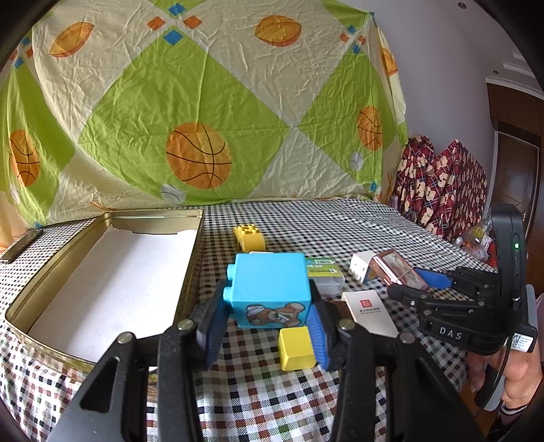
1. Next: the open tin or the blue block, which is closer to the camera? Answer in a sentence.
It looks like the blue block is nearer.
2. For a two-finger grasp, how wide is the blue block? Tell me briefly.
4.3cm, roughly.
3. Next, the distance between the open tin located at column 190, row 272 and the blue block located at column 270, row 289. Tell me briefly.
Somewhere around 11.9cm.
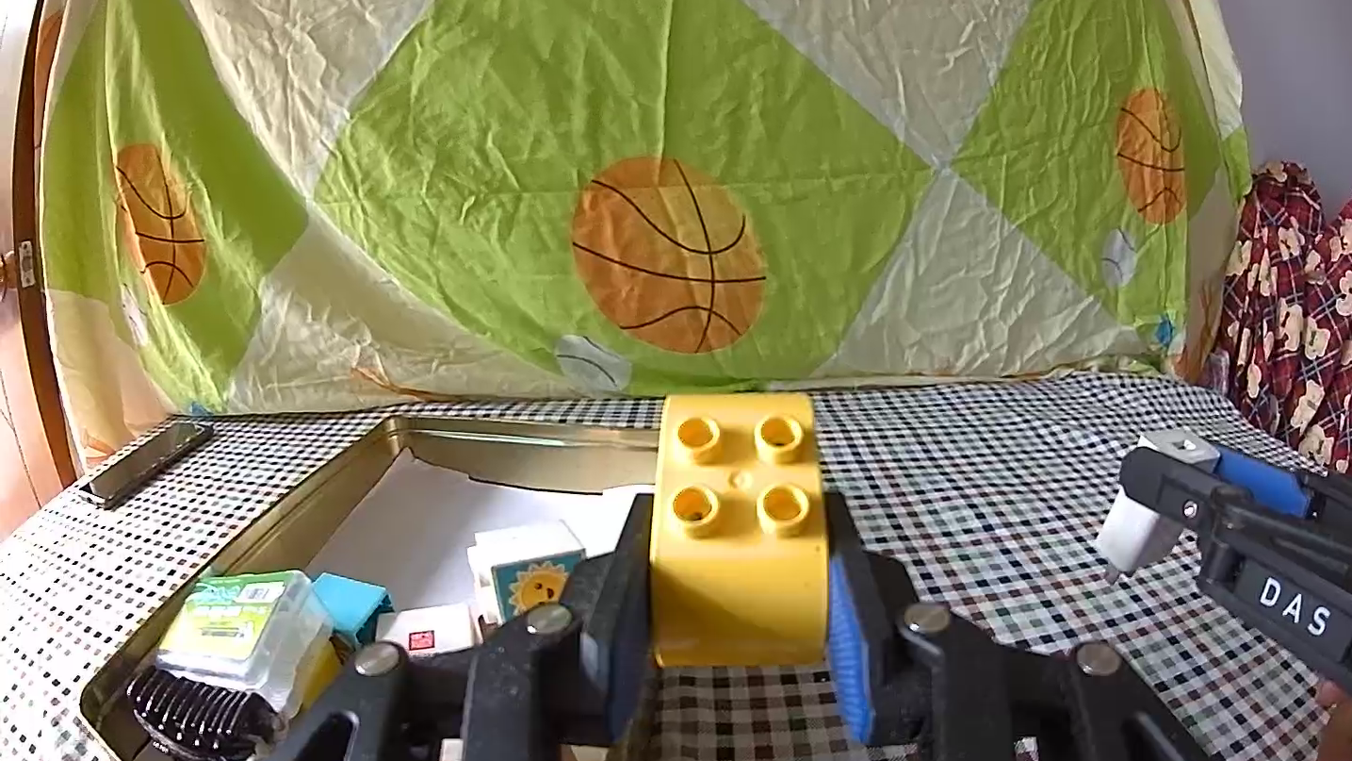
4. For a two-finger grasp, how wide is the yellow brick? Tell me briefly.
3.1cm, roughly.
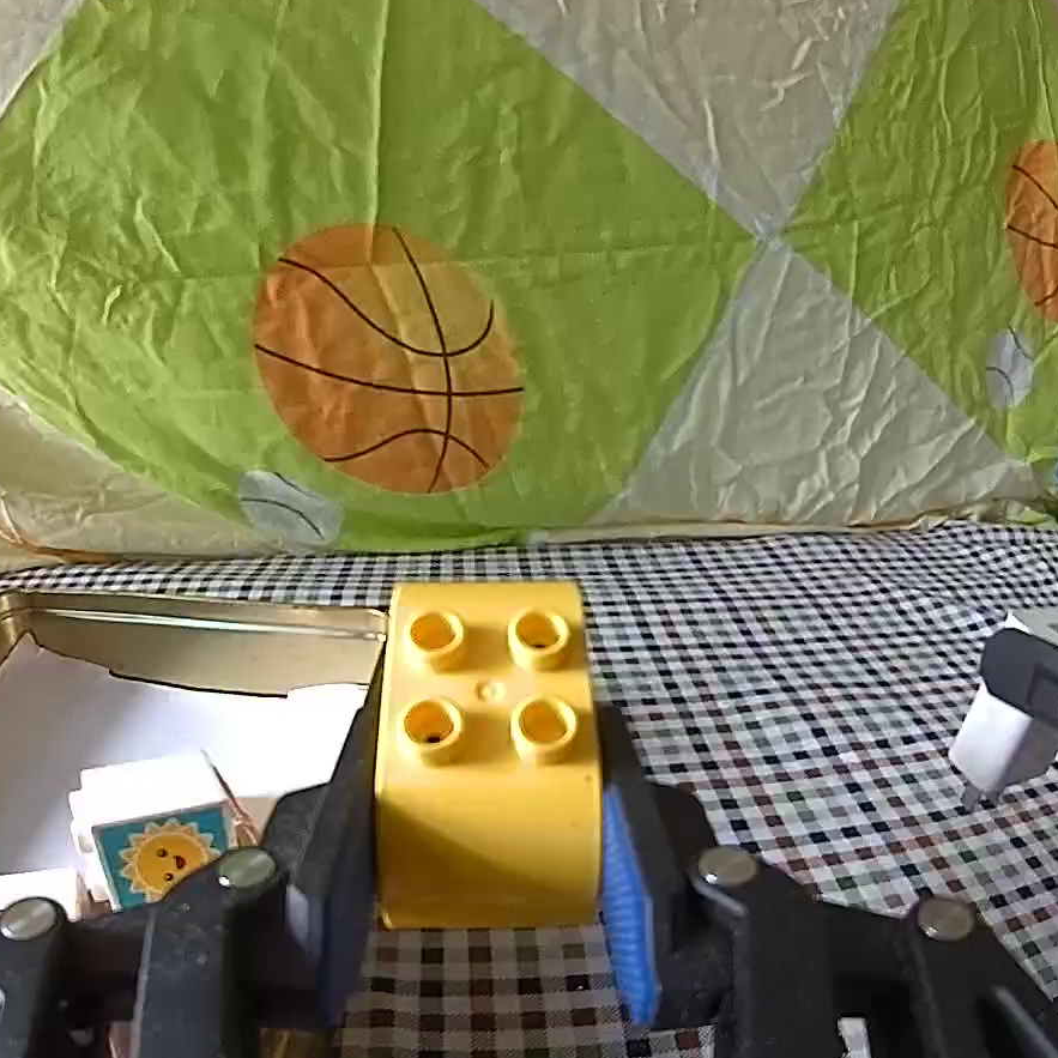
5. For a two-finger grasp, how wide is the yellow toy brick? Tell me briefly.
3.1cm, roughly.
